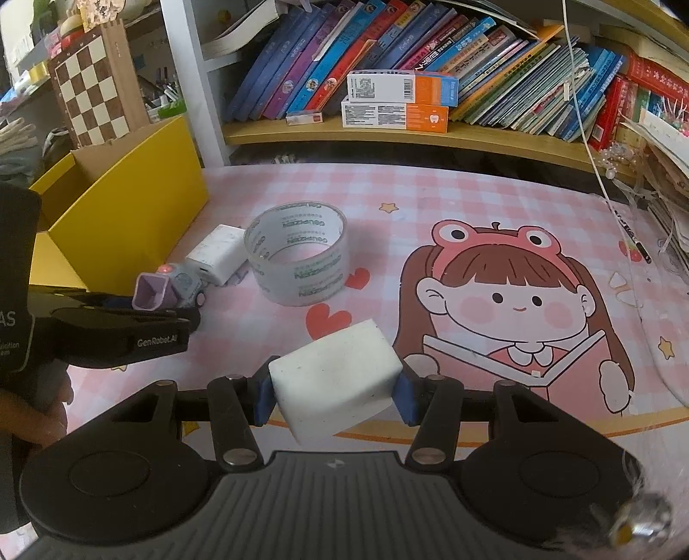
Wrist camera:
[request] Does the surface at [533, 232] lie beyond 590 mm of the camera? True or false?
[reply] False.
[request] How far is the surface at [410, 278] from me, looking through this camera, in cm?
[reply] Maybe 25.8 cm.
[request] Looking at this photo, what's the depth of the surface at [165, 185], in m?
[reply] 0.290 m or so.
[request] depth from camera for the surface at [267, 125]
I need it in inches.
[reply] Close to 18.0 in.
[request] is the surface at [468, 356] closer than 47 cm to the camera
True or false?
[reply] True.
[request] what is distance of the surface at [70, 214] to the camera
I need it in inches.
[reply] Approximately 7.0 in.
